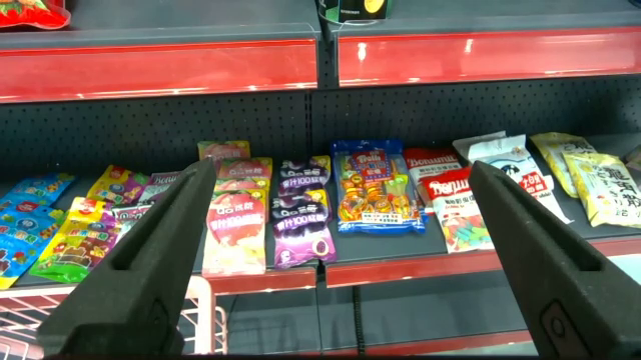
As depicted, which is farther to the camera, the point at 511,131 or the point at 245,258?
the point at 511,131

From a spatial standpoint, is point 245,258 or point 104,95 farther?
point 245,258

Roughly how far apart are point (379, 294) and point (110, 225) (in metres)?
0.726

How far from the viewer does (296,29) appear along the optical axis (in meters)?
0.278

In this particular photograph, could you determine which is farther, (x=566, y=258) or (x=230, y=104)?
(x=230, y=104)

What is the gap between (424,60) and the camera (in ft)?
0.939

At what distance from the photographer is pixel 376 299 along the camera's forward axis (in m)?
0.975

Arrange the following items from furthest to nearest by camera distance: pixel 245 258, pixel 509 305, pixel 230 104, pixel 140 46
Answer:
pixel 509 305, pixel 230 104, pixel 245 258, pixel 140 46

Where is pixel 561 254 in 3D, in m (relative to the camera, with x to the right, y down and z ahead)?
(0.063, 0.019, 0.086)

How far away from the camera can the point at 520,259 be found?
100mm

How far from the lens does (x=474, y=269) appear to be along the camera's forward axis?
633mm

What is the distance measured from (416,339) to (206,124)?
2.618 ft

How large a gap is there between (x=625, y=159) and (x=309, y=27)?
2.821ft

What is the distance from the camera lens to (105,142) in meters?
0.744

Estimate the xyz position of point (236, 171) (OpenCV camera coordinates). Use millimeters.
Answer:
(-184, -28, 717)

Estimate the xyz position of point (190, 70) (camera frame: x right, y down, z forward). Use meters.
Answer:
(-0.111, -0.097, 0.277)

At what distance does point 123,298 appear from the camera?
7.1 cm

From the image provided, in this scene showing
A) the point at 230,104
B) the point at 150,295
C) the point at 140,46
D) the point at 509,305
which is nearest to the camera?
the point at 150,295

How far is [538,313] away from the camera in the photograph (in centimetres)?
9.2

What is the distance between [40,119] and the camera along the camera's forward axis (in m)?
0.699

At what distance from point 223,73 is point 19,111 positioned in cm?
68.0

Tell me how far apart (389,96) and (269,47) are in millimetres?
479

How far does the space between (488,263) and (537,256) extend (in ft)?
2.014
